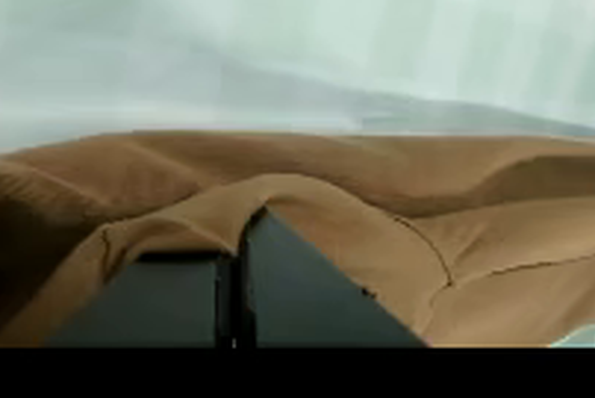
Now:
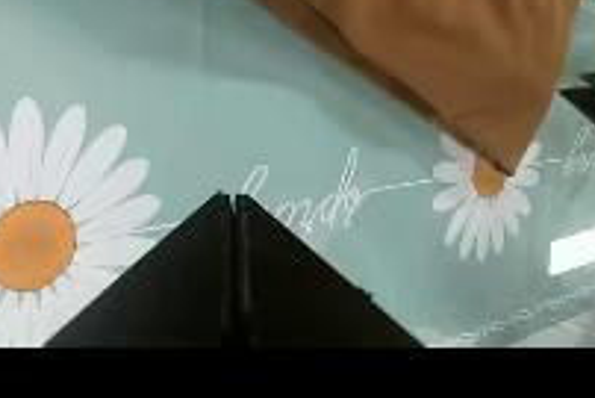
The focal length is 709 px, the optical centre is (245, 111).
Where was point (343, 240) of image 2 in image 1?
out of view
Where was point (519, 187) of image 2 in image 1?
out of view
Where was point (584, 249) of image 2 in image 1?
out of view
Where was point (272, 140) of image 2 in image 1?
out of view
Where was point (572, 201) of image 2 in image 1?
out of view
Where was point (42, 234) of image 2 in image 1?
out of view
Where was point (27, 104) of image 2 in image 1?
out of view
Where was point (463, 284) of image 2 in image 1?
out of view
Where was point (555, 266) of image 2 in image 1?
out of view
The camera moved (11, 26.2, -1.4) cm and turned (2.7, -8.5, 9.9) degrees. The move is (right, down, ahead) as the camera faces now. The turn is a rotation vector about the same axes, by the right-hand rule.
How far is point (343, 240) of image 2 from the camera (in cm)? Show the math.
In image 1: out of view, so can't triangulate
Estimated depth ≈ 39.4 cm
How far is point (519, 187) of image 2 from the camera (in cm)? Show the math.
In image 1: out of view, so can't triangulate
Estimated depth ≈ 49.2 cm
